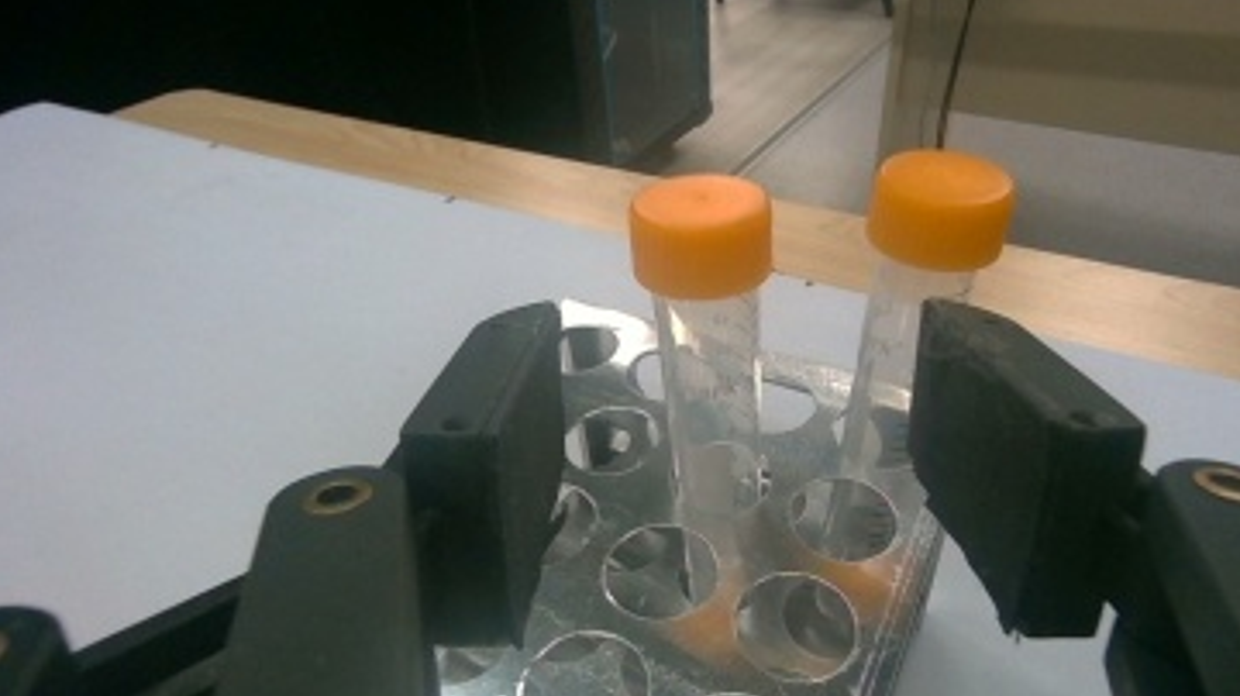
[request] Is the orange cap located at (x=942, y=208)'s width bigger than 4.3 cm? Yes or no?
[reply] No
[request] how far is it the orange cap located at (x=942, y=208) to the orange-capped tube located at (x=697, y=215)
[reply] Estimated: 3.6 cm.
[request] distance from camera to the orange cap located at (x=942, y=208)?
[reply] About 10.9 cm.
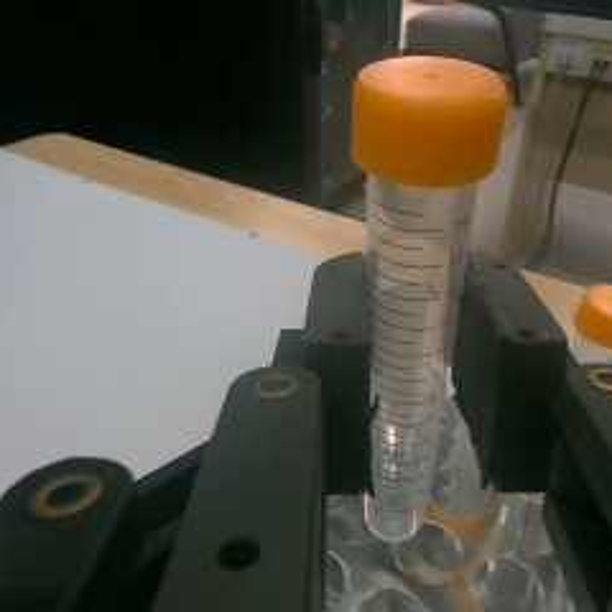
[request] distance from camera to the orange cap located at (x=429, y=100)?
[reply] About 6.1 cm.
